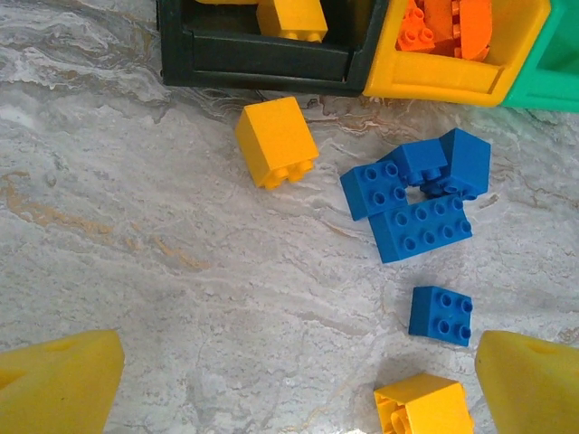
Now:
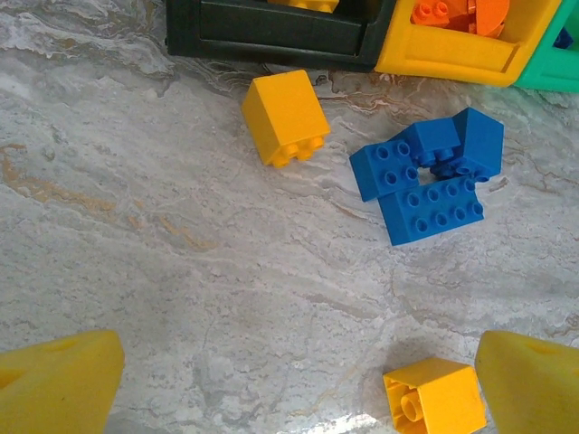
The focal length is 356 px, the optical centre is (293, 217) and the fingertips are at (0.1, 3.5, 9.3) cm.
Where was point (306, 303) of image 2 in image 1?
[297, 320]
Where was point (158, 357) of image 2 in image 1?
[153, 375]
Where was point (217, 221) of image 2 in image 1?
[211, 241]
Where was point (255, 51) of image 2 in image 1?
[247, 80]
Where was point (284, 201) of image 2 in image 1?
[276, 221]
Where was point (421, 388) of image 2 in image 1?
[409, 405]
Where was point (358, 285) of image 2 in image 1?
[349, 302]
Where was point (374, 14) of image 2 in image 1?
[360, 43]
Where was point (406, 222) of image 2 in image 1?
[395, 241]
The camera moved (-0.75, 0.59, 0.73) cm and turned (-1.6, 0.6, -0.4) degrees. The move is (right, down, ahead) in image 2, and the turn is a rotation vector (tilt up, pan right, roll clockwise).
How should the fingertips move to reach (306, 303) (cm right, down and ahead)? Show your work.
Match in image 1: (297, 320)
Lens distortion: small
With the camera's turn undone = (297, 320) rotated by (1.6, -0.6, 0.4) degrees = (293, 309)
Shift in x = 293 - 306 = -13 px
Pixels from centre = 293 - 293 = 0 px
Depth = (focal length × move right - pixels from centre × move ahead) / shift = (356 × (-0.75) - 0 × 0.73) / (-13) = (-267 - 0) / (-13) = -267 / (-13) = 20.5 cm
Right of the camera = (x - centre x) × depth / focal length = (306 - 293) × 20.5 / 356 = 0.7 cm
Down from the camera = (y - centre y) × depth / focal length = (303 - 217) × 20.5 / 356 = 5.0 cm
Offset = (right, down, depth) - fingertips = (0.7, 5.0, 20.5) - (0.1, 3.5, 9.3) = (0.6, 1.5, 11.2) cm
Between the fingers? no
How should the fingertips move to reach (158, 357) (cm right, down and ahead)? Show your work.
Match in image 1: (153, 375)
Lens distortion: small
With the camera's turn undone = (153, 375) rotated by (1.6, -0.6, 0.4) degrees = (149, 363)
Shift in x = 149 - 158 = -9 px, too small to triangulate
Estimated depth ≈ 16.9 cm
Right of the camera = (x - centre x) × depth / focal length = (158 - 293) × 16.9 / 356 = -6.4 cm
Down from the camera = (y - centre y) × depth / focal length = (357 - 217) × 16.9 / 356 = 6.6 cm
Offset = (right, down, depth) - fingertips = (-6.4, 6.6, 16.9) - (0.1, 3.5, 9.3) = (-6.5, 3.1, 7.6) cm
Between the fingers? no
